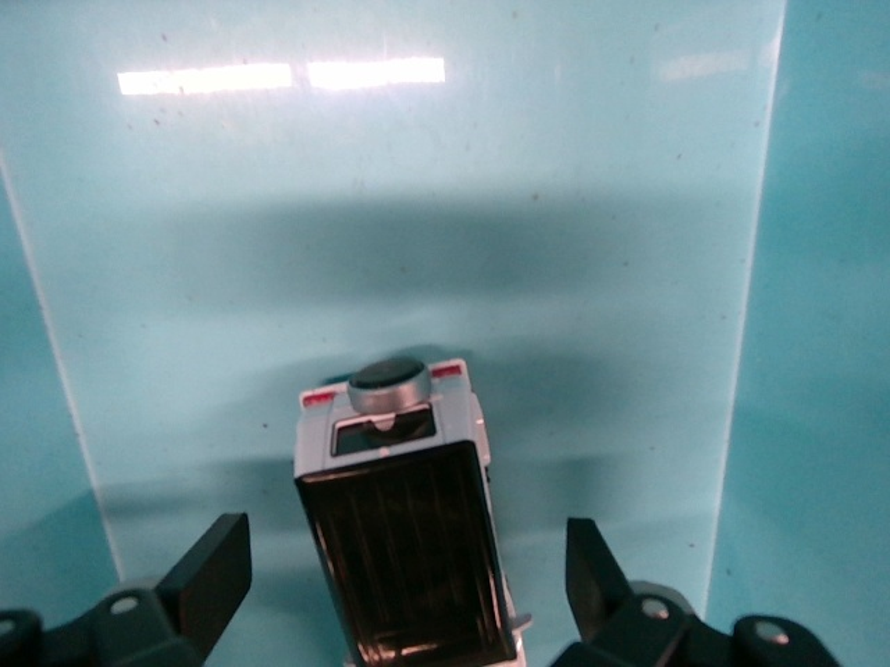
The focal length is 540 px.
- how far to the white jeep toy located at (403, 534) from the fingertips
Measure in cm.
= 3.5
